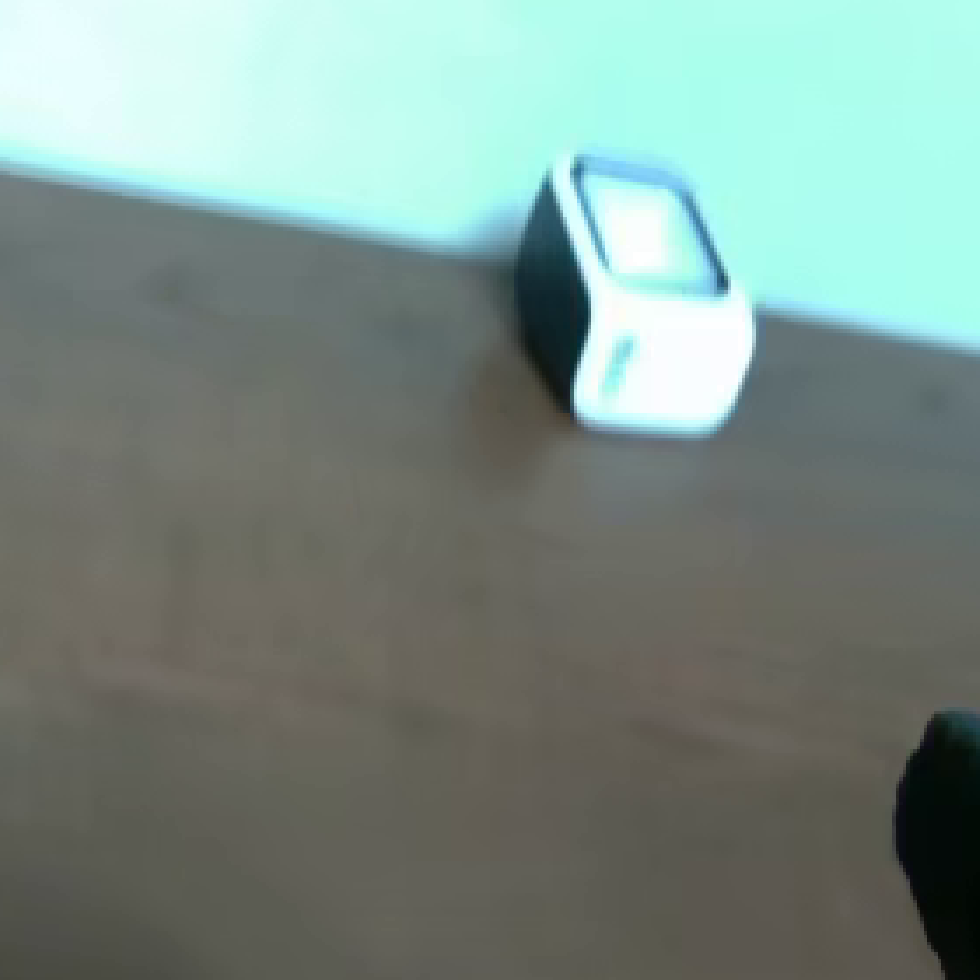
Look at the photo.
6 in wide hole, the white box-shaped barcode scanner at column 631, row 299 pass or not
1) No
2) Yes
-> 2
